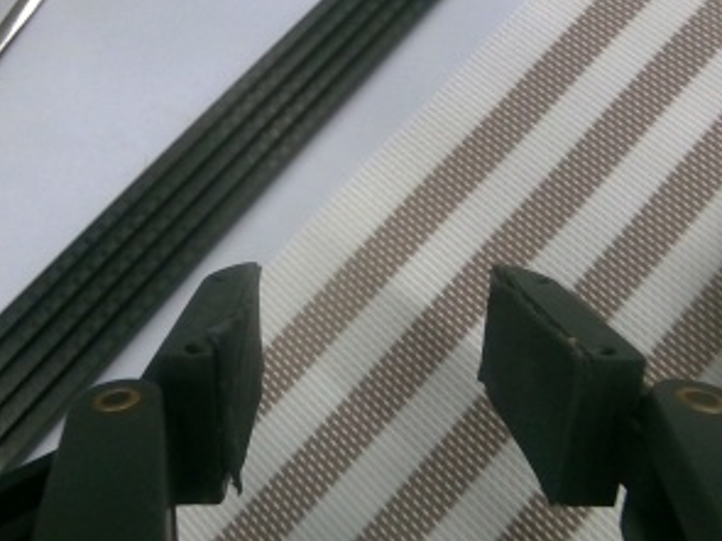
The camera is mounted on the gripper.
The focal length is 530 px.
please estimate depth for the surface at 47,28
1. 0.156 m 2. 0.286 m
1. 0.156 m
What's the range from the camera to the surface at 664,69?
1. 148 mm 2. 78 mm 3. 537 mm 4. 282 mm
1. 148 mm
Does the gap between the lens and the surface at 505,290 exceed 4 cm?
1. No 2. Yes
2. Yes
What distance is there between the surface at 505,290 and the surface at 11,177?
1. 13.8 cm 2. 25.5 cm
1. 13.8 cm
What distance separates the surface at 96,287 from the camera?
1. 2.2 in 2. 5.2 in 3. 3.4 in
2. 5.2 in
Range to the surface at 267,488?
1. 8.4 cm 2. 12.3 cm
2. 12.3 cm
